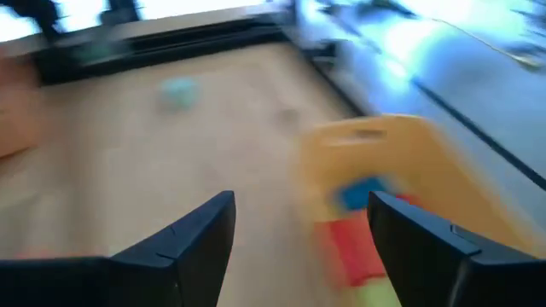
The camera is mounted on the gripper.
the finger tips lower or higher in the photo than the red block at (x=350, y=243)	higher
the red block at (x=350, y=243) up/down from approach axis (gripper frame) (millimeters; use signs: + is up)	-103
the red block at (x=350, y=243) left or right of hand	right
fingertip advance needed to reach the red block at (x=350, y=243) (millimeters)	105
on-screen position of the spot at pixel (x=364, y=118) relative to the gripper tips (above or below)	above
